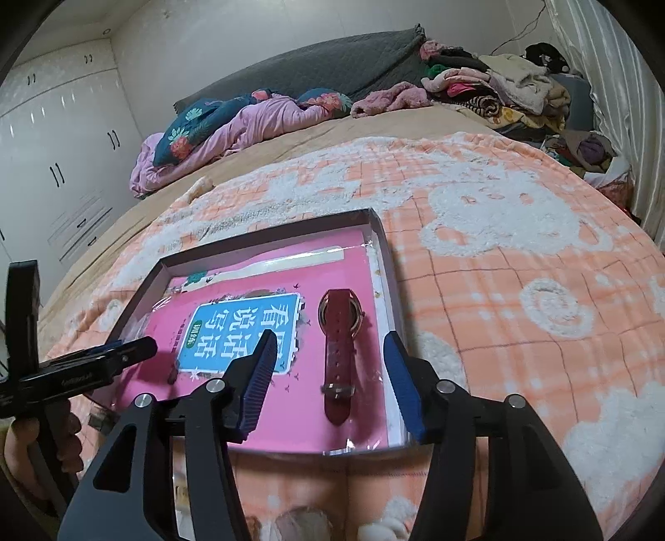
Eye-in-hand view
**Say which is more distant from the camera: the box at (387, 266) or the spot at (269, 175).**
Looks like the spot at (269, 175).

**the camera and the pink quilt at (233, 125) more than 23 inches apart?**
Yes.

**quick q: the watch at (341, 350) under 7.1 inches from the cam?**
Yes.

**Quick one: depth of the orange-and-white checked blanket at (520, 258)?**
That's 7.7 inches.

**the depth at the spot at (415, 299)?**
7.8 inches or so.

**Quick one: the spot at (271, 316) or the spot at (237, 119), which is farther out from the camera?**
That would be the spot at (237, 119).

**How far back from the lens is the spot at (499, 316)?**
The spot at (499, 316) sits about 6.3 inches away.

